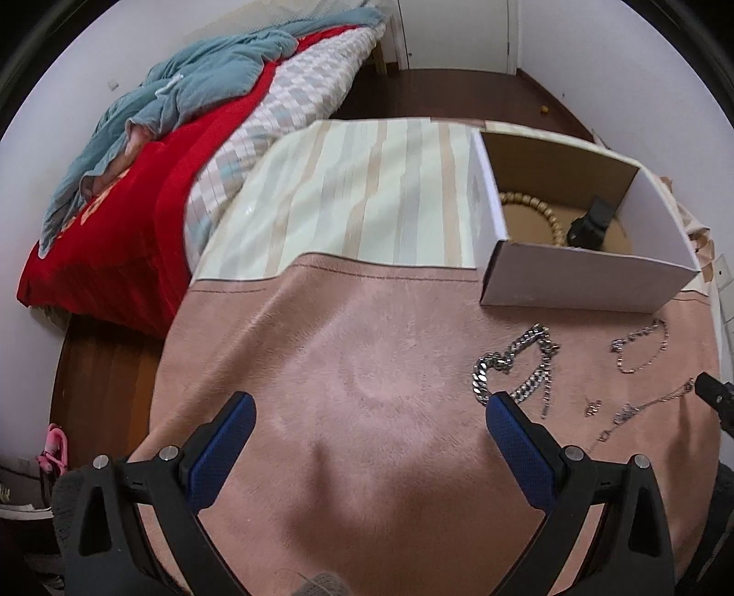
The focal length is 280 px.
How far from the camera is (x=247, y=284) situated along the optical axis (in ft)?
0.734

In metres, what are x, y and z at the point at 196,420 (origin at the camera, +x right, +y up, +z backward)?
(-0.128, -0.081, -0.169)

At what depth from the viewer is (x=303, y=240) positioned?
0.232 m

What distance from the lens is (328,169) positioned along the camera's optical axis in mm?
275

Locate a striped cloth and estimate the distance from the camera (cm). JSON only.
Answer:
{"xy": [362, 193], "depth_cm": 24.7}

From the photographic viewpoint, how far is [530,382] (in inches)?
6.15

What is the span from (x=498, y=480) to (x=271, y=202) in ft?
1.019

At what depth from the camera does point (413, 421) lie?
6.33 inches

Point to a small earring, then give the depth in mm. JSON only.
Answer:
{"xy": [593, 407], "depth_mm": 138}

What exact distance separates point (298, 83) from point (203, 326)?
1.785ft

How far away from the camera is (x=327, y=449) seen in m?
0.160

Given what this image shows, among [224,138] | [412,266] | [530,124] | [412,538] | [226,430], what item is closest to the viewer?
[226,430]

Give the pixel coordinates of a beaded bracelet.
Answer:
[533,204]

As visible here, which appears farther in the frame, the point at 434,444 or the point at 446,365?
the point at 446,365

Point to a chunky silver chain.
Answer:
(518, 362)

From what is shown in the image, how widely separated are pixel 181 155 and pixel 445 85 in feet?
5.791

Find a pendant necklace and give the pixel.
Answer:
[625, 414]

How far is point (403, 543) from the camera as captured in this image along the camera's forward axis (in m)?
0.126

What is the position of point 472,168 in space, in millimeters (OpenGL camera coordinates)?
(81, 111, -190)

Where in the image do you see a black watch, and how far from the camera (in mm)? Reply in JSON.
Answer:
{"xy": [592, 227], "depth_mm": 142}

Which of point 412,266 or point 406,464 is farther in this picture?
point 412,266

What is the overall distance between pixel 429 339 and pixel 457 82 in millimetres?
1983

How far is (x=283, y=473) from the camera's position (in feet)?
0.511
